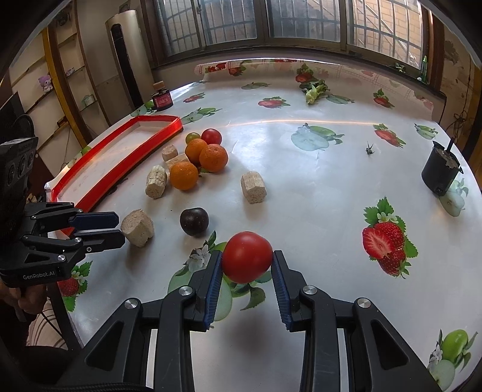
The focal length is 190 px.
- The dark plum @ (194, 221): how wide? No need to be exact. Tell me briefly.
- Around 0.03 metres across.
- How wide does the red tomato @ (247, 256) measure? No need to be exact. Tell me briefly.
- Roughly 0.03 metres.
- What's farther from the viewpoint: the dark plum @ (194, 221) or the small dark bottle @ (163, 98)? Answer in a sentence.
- The small dark bottle is further.
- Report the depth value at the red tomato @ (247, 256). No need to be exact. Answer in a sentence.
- I'd estimate 0.10 metres.
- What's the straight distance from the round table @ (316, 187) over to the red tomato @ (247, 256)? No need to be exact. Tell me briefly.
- 0.14 metres or so.
